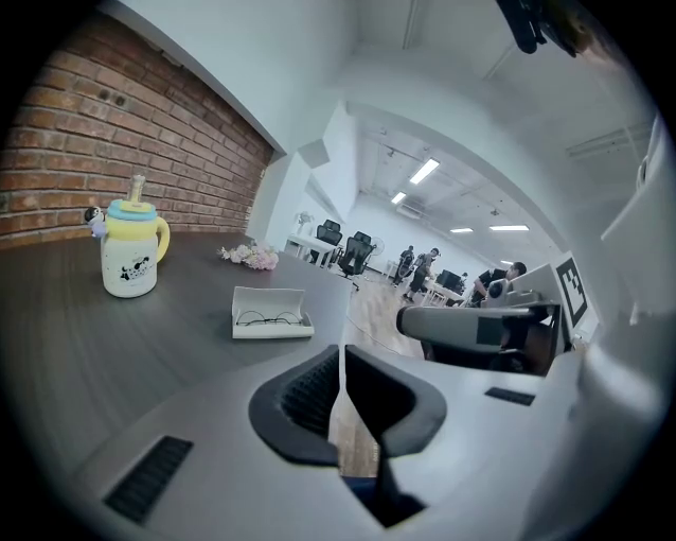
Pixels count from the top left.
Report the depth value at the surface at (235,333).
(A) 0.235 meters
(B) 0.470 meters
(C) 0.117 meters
A
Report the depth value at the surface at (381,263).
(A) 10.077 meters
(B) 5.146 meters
B
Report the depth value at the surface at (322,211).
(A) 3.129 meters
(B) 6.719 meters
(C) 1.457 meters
A
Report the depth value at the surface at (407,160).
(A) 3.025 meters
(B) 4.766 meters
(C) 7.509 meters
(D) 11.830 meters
A
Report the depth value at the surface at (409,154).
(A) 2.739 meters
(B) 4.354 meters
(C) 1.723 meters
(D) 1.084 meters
A
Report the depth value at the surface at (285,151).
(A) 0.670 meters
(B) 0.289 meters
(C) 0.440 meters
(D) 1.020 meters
D
